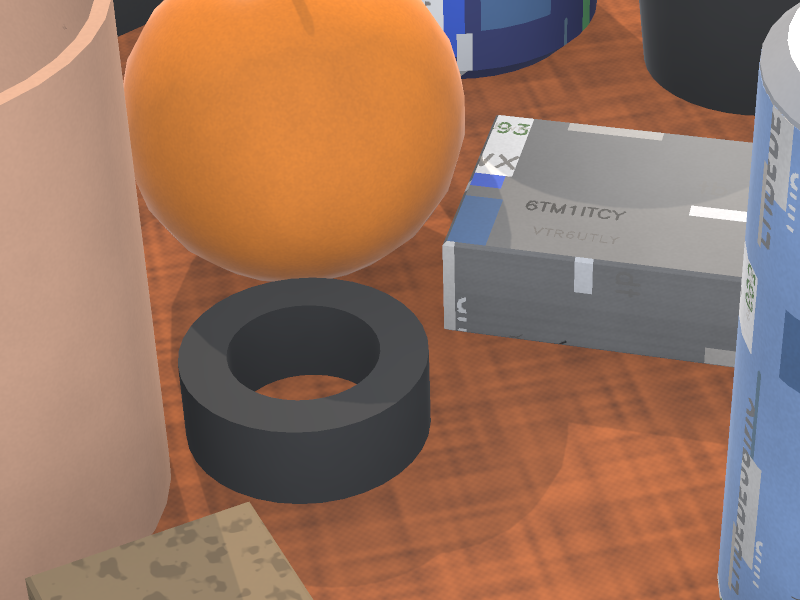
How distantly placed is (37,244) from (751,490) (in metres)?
0.131

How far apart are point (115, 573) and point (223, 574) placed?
19mm

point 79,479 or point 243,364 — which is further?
point 243,364

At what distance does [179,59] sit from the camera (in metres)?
0.458

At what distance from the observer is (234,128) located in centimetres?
45.1

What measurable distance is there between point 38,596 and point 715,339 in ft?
0.551

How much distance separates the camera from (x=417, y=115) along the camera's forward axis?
1.512 feet

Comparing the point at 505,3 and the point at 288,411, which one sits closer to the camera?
the point at 288,411

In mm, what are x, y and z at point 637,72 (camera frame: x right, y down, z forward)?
(63, -60, 568)

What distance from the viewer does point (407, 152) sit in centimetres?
46.1

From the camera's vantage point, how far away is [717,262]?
457 millimetres

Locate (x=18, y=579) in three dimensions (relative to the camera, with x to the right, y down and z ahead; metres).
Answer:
(-0.072, 0.052, 0.402)

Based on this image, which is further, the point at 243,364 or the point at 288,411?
the point at 243,364

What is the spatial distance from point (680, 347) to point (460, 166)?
93 mm

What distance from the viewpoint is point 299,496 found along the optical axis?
434mm

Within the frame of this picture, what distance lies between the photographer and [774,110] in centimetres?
33.2

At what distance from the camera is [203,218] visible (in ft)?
1.521
